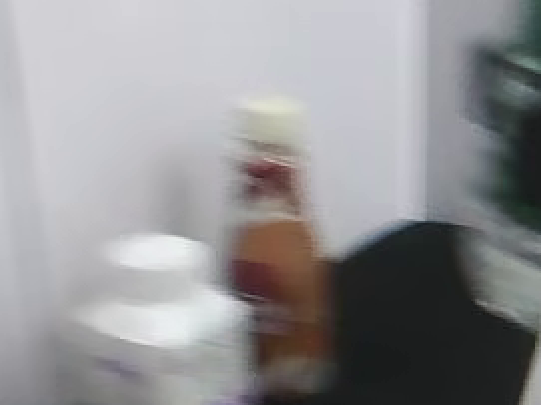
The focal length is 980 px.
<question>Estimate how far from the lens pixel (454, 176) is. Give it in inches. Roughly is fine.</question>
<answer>32 inches</answer>
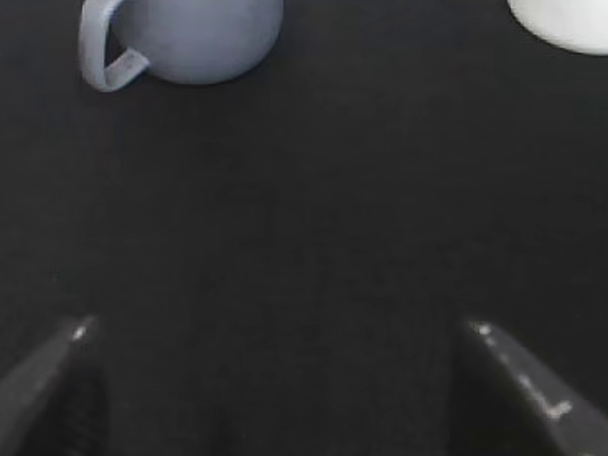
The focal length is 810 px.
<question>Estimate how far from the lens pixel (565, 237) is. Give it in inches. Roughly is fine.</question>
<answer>14 inches</answer>
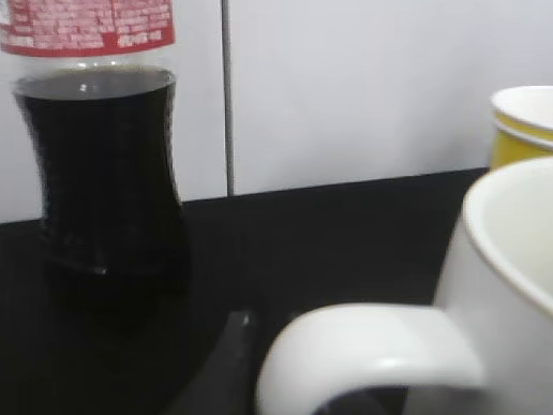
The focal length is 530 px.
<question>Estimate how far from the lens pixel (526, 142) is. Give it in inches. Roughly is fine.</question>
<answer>8 inches</answer>
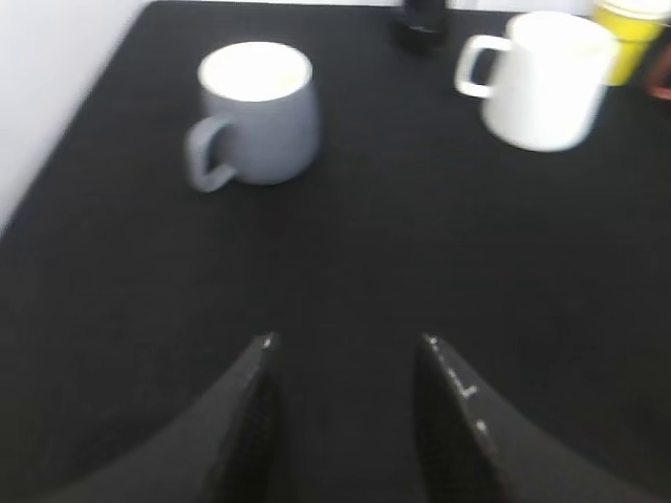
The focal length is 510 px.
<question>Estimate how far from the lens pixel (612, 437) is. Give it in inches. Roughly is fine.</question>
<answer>11 inches</answer>
